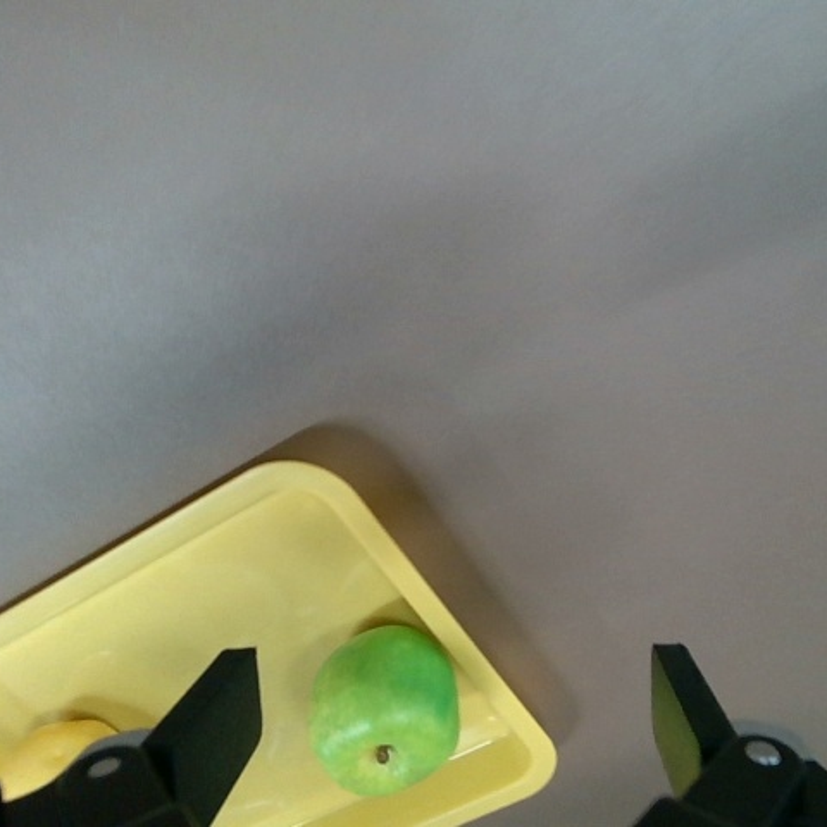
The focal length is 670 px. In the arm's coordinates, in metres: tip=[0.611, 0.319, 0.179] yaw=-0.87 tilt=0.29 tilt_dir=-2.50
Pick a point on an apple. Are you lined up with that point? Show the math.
Apple: at (383, 722)
Where the gripper would land: (479, 390)
Error right in the image ≈ -0.048 m
Error up in the image ≈ -0.149 m
Image right, in the arm's axes = (cos(yaw), sin(yaw)) = (cos(-0.87), sin(-0.87)) = (0.645, -0.764)
Image up, in the arm's axes = (-sin(yaw), cos(yaw)) = (0.764, 0.645)
Move = error right × image right + error up × image up = -0.048 × (0.645, -0.764) + (-0.149) × (0.764, 0.645) = (-0.145, -0.059) m
Target = tip + move = (0.611, 0.319) + (-0.145, -0.059) = (0.466, 0.260) m
Length of the move = √((-0.145)² + (-0.059)²) = 0.157 m
Lined up (within 0.02 m)? 0.157 ≥ 0.02, so no
